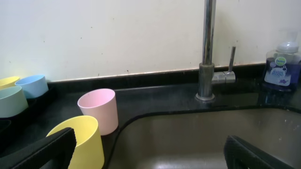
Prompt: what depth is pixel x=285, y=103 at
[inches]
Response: Pixel x=285, y=103 sits about 14 inches away.

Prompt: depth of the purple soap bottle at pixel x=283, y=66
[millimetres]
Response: Roughly 383 millimetres.

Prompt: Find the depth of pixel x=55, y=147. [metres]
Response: Roughly 0.08 metres.

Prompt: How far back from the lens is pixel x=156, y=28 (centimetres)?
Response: Its depth is about 45 centimetres.

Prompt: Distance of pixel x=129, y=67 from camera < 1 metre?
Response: yes

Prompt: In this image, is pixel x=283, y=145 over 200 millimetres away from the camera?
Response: yes

